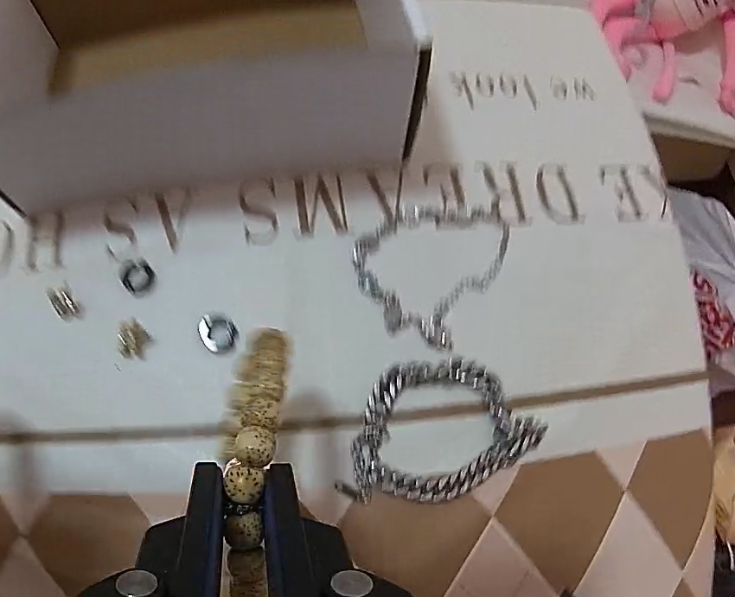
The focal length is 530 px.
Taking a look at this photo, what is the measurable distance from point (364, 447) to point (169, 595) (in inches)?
4.98

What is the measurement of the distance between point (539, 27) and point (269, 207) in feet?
0.648

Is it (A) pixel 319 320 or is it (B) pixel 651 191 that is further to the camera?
(B) pixel 651 191

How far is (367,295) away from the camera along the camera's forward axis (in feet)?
0.684

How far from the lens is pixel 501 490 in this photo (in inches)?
7.40

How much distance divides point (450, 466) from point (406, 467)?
17 mm

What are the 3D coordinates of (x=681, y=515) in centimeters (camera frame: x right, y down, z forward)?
(14.4, 8.7, 19.0)

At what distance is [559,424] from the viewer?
198 millimetres

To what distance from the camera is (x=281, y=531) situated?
3.40 inches

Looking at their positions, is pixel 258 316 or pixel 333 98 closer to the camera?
pixel 333 98

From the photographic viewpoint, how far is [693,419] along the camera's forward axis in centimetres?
20.4

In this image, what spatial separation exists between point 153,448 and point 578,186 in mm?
218

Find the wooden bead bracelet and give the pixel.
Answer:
(257, 401)

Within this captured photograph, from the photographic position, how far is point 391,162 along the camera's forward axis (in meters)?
0.227

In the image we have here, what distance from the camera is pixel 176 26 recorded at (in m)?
0.251

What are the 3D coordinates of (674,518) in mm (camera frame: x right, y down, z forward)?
(139, 88, 190)

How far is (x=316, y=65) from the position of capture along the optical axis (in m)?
0.164

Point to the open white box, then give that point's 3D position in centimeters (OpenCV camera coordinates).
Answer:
[194,101], at (-5.6, -6.9, 16.9)
